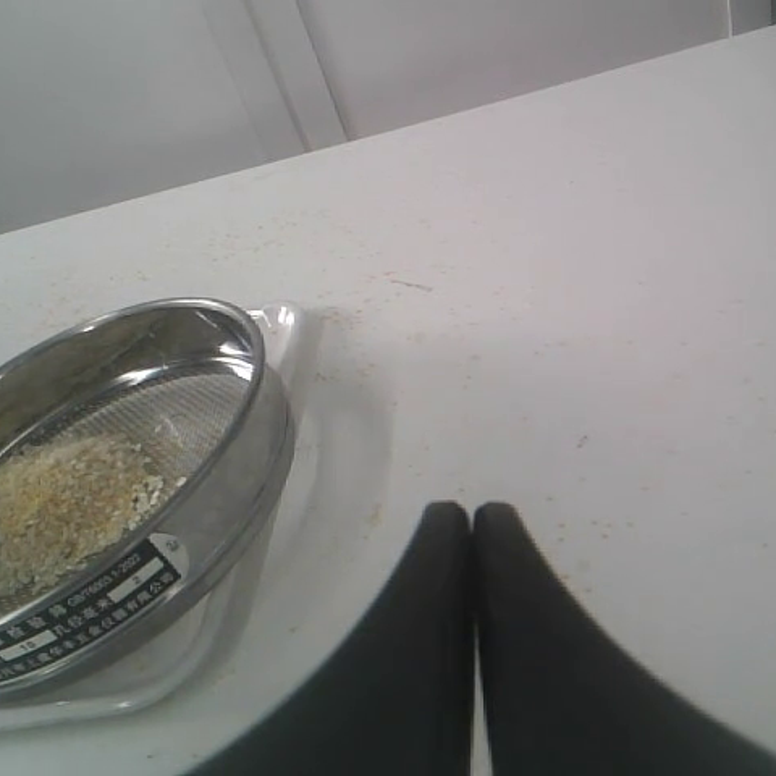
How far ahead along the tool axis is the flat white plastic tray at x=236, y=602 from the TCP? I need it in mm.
It's 160mm.
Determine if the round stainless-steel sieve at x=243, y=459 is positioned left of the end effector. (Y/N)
Y
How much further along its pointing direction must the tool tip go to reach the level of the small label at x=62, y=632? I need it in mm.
125mm ahead.
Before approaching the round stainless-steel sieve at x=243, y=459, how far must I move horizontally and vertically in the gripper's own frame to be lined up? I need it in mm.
Move the gripper 83mm to the left and 81mm down.
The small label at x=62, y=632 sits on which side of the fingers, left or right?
Left, judging by the image.
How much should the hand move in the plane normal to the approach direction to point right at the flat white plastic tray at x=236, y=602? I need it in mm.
The in-plane displacement from the gripper axis to the flat white plastic tray at x=236, y=602 amounts to 84mm to the left and 129mm down.
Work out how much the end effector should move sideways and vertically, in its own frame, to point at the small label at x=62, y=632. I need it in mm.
The in-plane displacement from the gripper axis to the small label at x=62, y=632 amounts to 133mm to the left and 114mm down.
